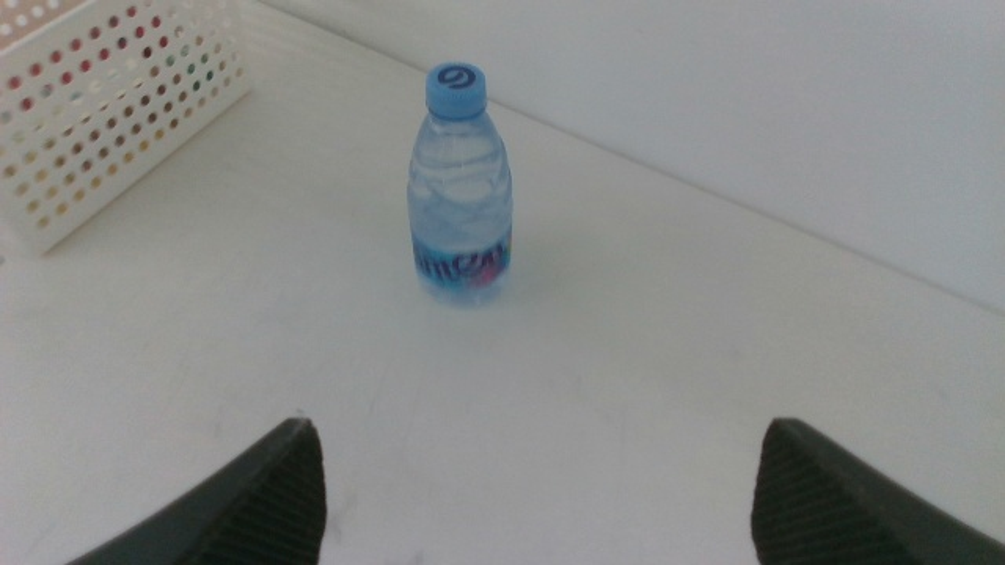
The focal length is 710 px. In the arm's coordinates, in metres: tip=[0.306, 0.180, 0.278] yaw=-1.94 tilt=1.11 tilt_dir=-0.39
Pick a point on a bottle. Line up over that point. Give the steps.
Bottle: at (459, 171)
Spot straight below the gripper: below the image
Error right in the image ≈ -0.026 m
Error up in the image ≈ 0.257 m
Image right, in the arm's axes = (cos(yaw), sin(yaw)) = (cos(-1.94), sin(-1.94)) = (-0.361, -0.933)
Image up, in the arm's axes = (-sin(yaw), cos(yaw)) = (0.933, -0.361)
Move = error right × image right + error up × image up = -0.026 × (-0.361, -0.933) + 0.257 × (0.933, -0.361) = (0.249, -0.069) m
New position = tip + move = (0.306, 0.180) + (0.249, -0.069) = (0.555, 0.111) m
Length of the move = √(0.249² + (-0.069)²) = 0.258 m
Already lined up (within 0.02 m)? 0.258 ≥ 0.02, so no
